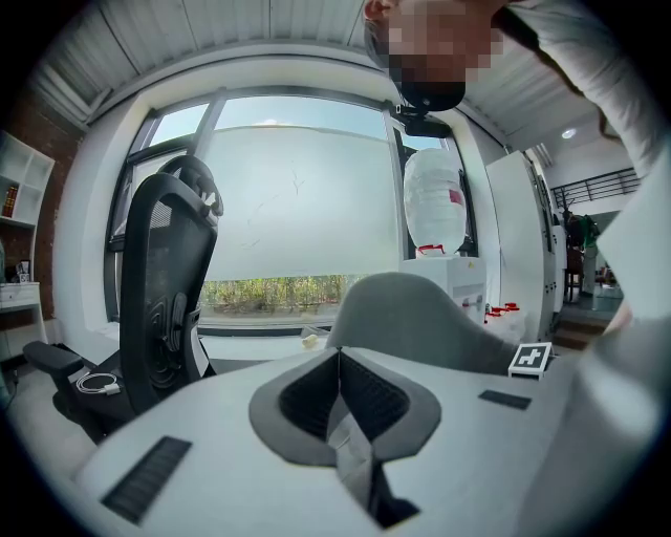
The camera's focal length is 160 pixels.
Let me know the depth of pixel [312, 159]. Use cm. roughly 107.9cm
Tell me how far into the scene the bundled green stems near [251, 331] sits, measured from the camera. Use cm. I can't see the bundled green stems here.
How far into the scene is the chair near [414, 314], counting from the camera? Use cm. roughly 33.0cm
